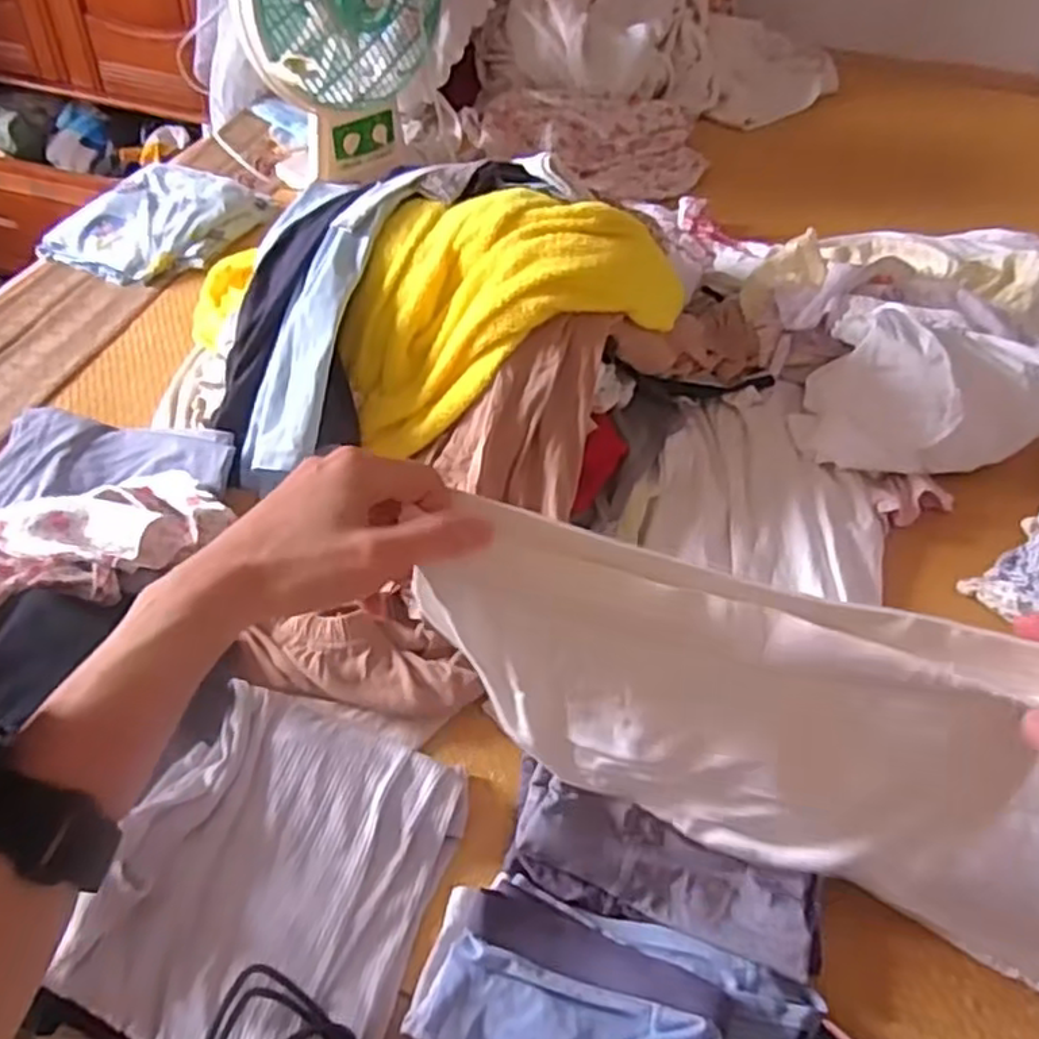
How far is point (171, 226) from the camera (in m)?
1.085
